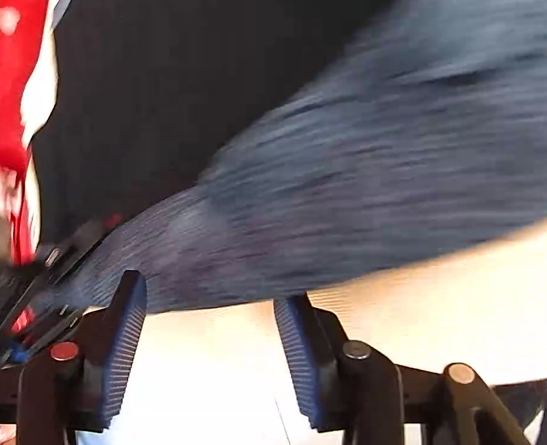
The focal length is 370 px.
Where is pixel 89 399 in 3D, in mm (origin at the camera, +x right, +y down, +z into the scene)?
(-37, 39, 65)

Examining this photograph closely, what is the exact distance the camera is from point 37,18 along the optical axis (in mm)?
421

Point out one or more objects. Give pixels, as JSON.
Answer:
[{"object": "band", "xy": [457, 108]}]

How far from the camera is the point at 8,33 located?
0.424 m

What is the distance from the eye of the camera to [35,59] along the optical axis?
496mm

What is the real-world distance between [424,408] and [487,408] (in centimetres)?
1.5

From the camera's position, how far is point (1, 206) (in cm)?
101.9

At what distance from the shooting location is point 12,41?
444mm

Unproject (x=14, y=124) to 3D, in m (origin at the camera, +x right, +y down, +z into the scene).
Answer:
(-0.572, -0.211, 0.652)

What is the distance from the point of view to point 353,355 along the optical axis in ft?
0.255

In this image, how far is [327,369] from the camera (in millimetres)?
78

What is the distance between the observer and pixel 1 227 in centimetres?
113.0
